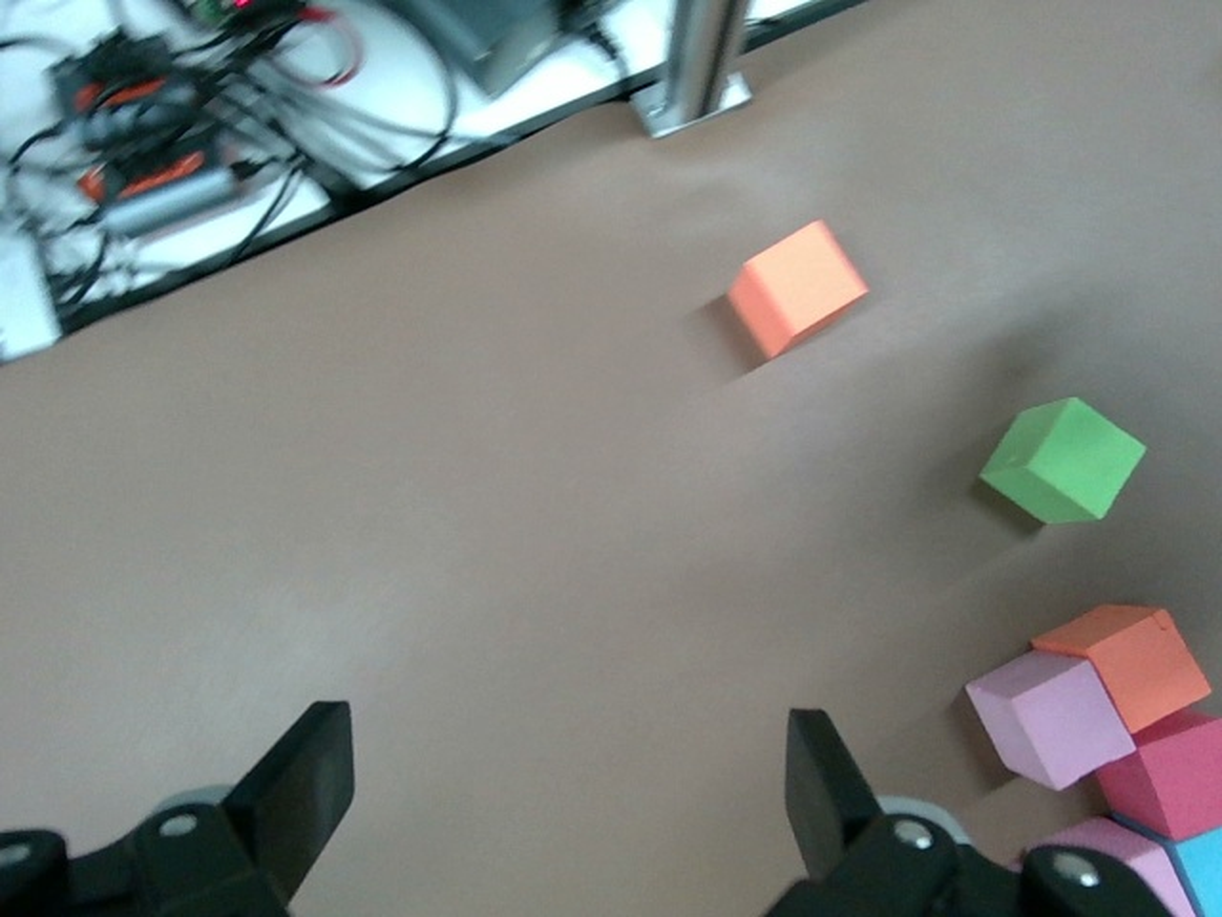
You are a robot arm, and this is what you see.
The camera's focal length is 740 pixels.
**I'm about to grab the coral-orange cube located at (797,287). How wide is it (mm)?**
My estimate is 62 mm.

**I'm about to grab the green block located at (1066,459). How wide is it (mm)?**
My estimate is 84 mm.

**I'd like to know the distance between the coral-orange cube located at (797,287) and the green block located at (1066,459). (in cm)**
About 21.2 cm apart.

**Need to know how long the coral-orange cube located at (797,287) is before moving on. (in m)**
Estimated 0.087 m.

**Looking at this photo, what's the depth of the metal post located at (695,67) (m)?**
Its depth is about 0.508 m.

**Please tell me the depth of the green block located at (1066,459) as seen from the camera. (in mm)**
That's 488 mm.

